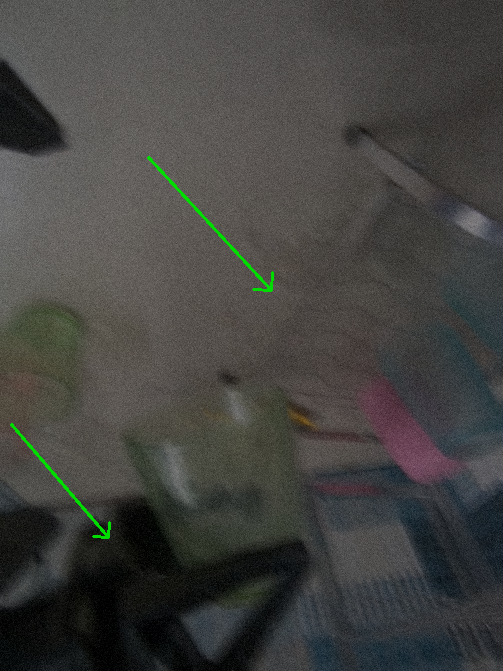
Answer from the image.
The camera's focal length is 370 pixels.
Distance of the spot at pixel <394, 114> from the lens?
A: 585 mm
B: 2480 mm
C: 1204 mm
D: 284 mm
D
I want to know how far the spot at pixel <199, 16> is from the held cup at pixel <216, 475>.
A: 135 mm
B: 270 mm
B
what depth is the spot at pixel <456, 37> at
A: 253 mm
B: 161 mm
A
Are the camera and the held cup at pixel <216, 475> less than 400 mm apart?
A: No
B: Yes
B
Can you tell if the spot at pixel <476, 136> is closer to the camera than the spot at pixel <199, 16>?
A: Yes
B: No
B
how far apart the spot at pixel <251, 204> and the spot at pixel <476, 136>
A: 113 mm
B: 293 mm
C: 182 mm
C
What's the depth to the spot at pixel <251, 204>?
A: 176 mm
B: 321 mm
B
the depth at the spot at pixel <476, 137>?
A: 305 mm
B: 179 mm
A
